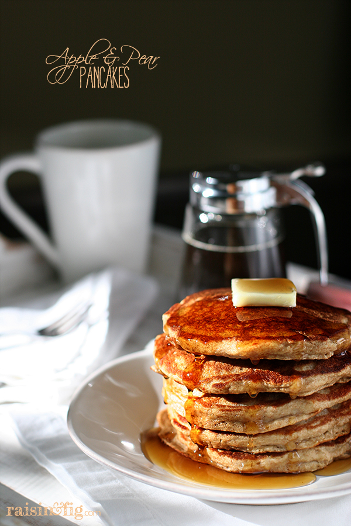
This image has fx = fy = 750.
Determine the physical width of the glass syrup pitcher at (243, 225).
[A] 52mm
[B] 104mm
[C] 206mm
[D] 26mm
B

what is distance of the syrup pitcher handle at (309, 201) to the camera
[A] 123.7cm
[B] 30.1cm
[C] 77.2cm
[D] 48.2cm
D

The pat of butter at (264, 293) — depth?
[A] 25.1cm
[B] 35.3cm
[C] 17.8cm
B

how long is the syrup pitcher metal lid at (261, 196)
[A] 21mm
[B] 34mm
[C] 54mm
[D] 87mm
D

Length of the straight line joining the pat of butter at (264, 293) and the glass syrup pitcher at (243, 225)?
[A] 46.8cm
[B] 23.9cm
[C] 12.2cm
C

